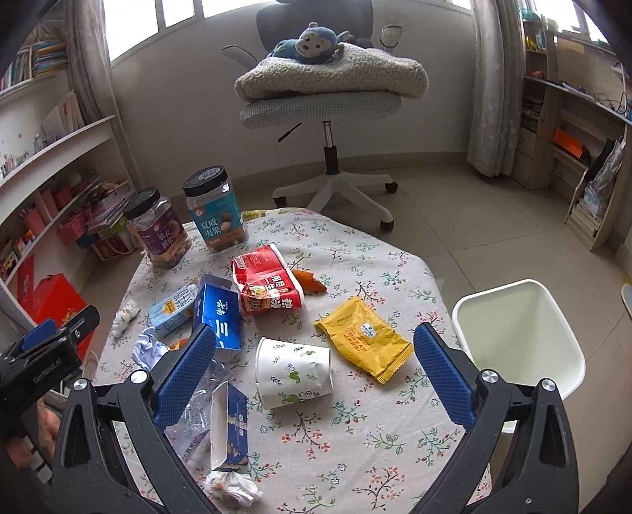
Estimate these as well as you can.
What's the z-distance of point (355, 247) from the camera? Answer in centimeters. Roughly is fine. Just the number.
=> 48
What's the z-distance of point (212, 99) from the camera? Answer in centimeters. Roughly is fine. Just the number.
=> 97
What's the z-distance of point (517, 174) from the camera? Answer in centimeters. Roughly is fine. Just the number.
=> 107
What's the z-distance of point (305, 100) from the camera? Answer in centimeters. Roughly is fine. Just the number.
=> 55
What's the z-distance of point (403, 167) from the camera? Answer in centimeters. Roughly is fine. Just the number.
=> 131
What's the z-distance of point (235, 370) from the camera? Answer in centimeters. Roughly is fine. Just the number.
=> 30
